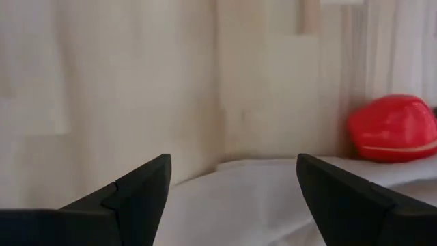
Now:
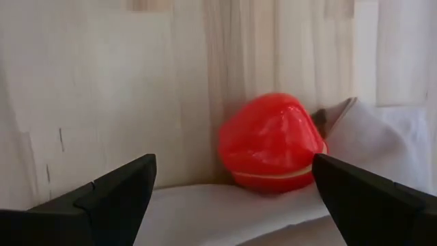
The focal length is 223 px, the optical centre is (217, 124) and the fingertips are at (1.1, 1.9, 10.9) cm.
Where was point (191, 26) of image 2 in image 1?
[332, 46]
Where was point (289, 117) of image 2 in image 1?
[413, 110]
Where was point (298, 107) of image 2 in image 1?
[421, 103]
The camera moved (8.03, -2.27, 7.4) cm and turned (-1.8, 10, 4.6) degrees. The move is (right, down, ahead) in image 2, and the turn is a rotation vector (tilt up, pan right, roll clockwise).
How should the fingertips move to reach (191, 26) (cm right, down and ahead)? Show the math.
Same point in image 1: (332, 46)
Lens distortion: small
Without the rotation = (332, 46) rotated by (1.8, -10, -4.6) degrees = (281, 37)
Disparity in x = 281 − 191 = 90 px
Pixels from centre = 281 − 217 = 64 px
Depth = (focal length × move right − pixels from centre × move ahead) / disparity = (223 × 8.03 − 64 × 7.4) / 90 = (1790.69 − 473.6) / 90 = 1317.09 / 90 = 14.6 cm
Right of the camera = (x − centre x) × depth / focal length = (191 − 217) × 14.6 / 223 = -1.7 cm
Down from the camera = (y − centre y) × depth / focal length = (26 − 124) × 14.6 / 223 = -6.4 cm
From the fingertips = (right, down, depth) − fingertips = (-1.7, -6.4, 14.6) − (1.1, 1.9, 10.9) = (-2.8, -8.3, 3.7) cm
Between the fingers? no
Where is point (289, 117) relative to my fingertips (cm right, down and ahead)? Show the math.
Same point in image 1: (413, 110)
Lens distortion: small
Without the rotation = (413, 110) rotated by (1.8, -10, -4.6) degrees = (351, 93)
Disparity in x = 351 − 289 = 62 px
Pixels from centre = 351 − 217 = 134 px
Depth = (focal length × move right − pixels from centre × move ahead) / disparity = (223 × 8.03 − 134 × 7.4) / 62 = (1790.69 − 991.6) / 62 = 799.09 / 62 = 12.9 cm
Right of the camera = (x − centre x) × depth / focal length = (289 − 217) × 12.9 / 223 = 4.2 cm
Down from the camera = (y − centre y) × depth / focal length = (117 − 124) × 12.9 / 223 = -0.4 cm
From the fingertips = (right, down, depth) − fingertips = (4.2, -0.4, 12.9) − (1.1, 1.9, 10.9) = (3.1, -2.3, 2.0) cm
Between the fingers? no
